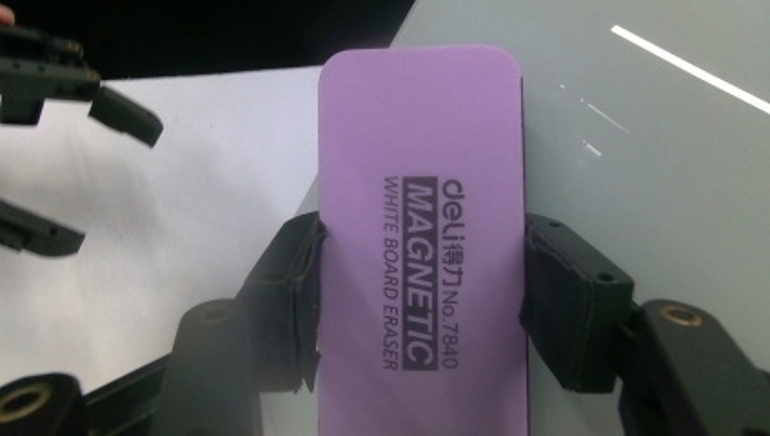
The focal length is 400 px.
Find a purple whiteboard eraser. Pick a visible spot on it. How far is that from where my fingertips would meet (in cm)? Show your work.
Where the fingertips would meet: pixel (415, 240), depth: about 11.2 cm
Purple whiteboard eraser: pixel (424, 338), depth: about 8.4 cm
Forward = object depth - fingertip depth = 8.4 - 11.2 = -2.8 cm
Right of the fingertips: about 0.0 cm
Down from the fingertips: about 1.9 cm
Distance = sqrt(forward^2 + right^2 + down^2) = sqrt((-2.8)^2 + 0.0^2 + 1.9^2) = 3.4 cm
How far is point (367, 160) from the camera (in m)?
0.088
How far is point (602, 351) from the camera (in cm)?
6.8
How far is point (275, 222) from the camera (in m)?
0.304
